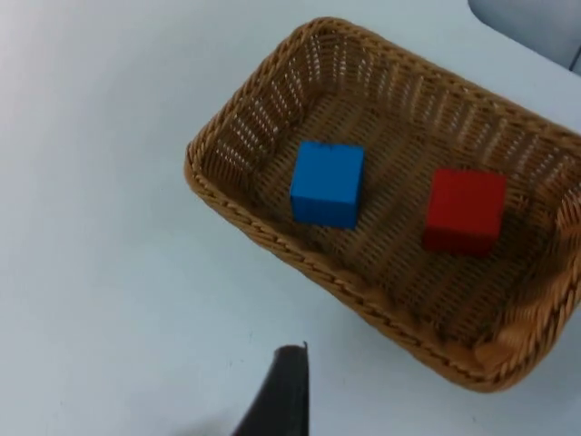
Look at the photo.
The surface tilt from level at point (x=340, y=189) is 2°.
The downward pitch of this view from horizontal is 65°.
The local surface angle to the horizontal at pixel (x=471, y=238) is 89°.
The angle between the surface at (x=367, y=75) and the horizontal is 71°.
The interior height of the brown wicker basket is 6 cm.
